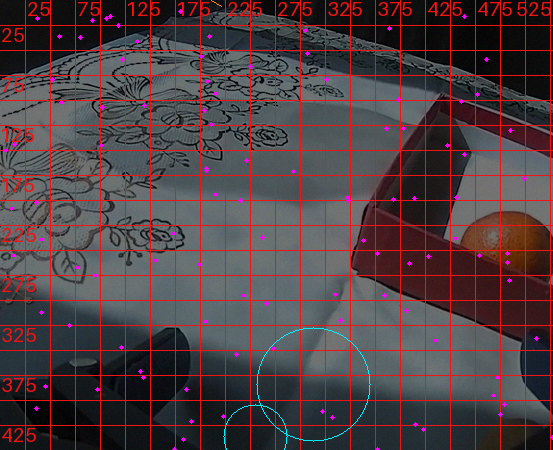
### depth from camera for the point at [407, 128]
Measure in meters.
around 0.364 metres

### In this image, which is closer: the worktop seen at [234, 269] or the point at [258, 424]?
the point at [258, 424]

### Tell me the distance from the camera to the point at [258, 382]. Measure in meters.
around 0.165 metres

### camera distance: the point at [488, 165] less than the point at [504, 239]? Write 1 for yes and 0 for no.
0

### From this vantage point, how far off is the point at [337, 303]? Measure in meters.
around 0.202 metres

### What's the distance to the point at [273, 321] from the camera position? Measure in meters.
around 0.189 metres

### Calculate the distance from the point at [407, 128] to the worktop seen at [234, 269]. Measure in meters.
around 0.214 metres

